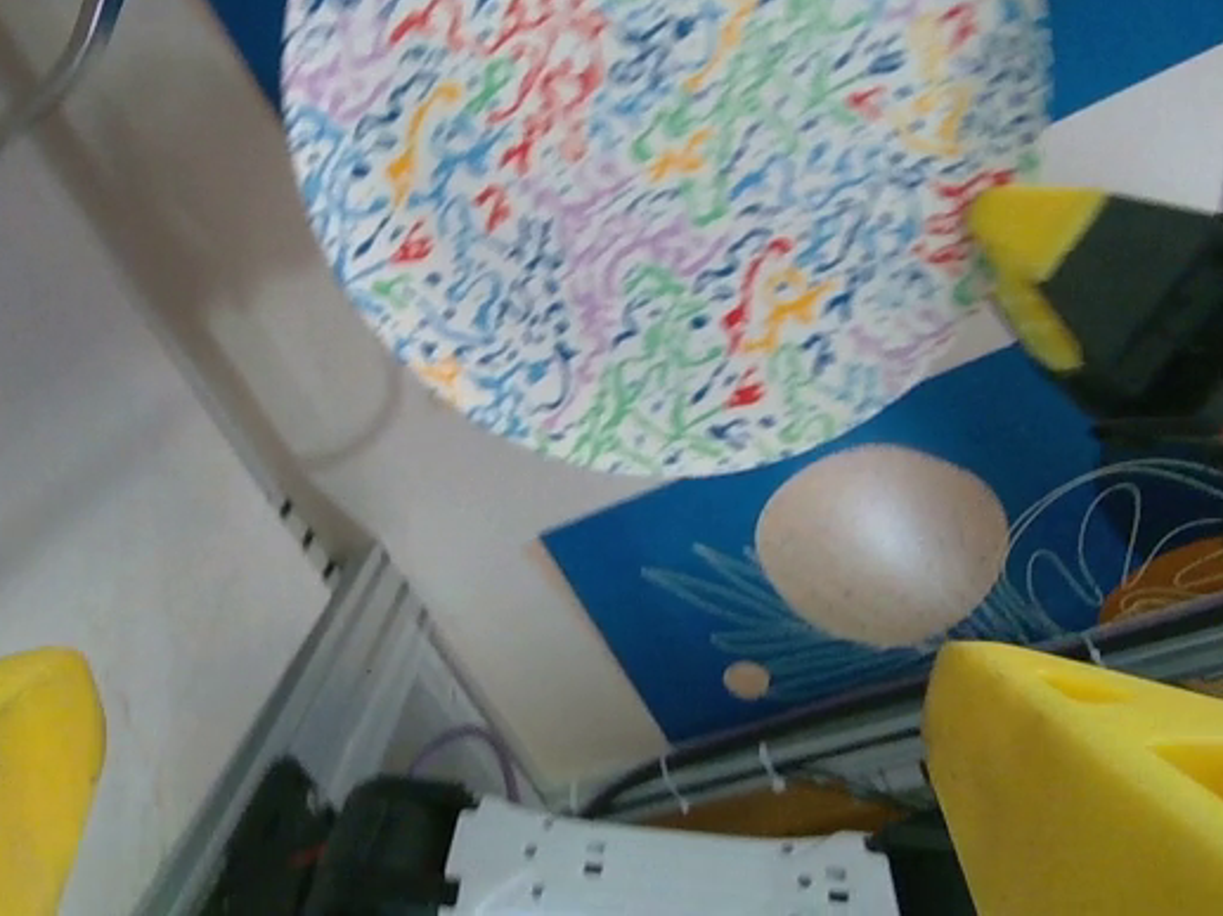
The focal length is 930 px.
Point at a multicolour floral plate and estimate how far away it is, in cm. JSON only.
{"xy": [665, 65], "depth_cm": 29.7}
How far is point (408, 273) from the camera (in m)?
0.290
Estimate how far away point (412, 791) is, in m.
0.454
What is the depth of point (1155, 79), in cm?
53.2
